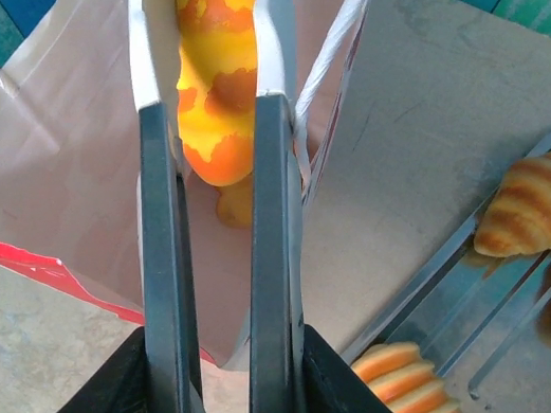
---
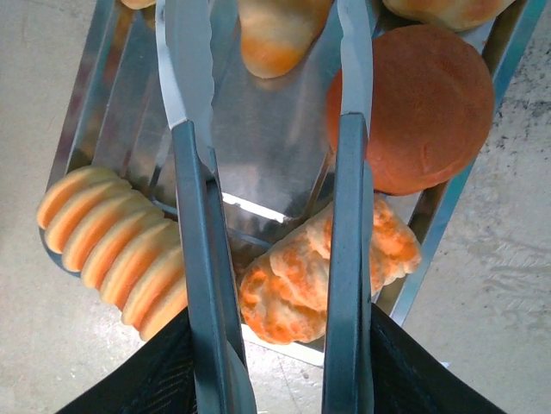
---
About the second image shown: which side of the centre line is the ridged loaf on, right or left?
left
